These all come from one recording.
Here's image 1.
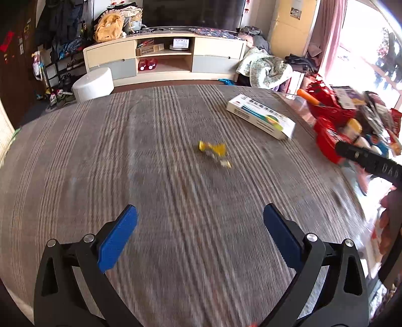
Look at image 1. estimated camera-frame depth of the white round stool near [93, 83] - 77.7 cm
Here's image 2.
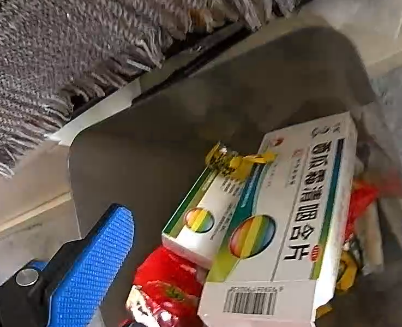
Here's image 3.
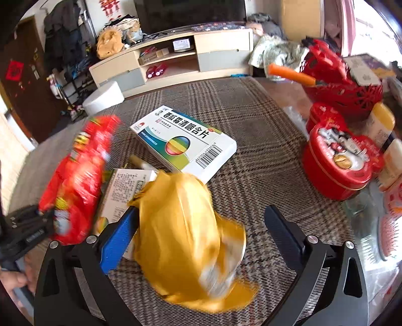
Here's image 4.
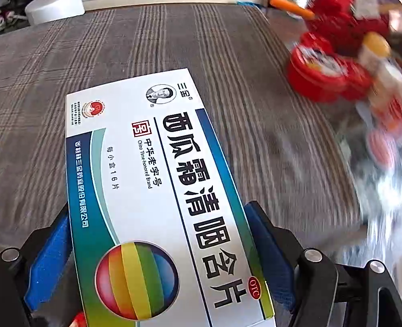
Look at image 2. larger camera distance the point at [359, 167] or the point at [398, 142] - the point at [398, 142]
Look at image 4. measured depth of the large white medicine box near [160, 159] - 10.7 cm
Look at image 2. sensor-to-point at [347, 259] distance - 13.5 cm
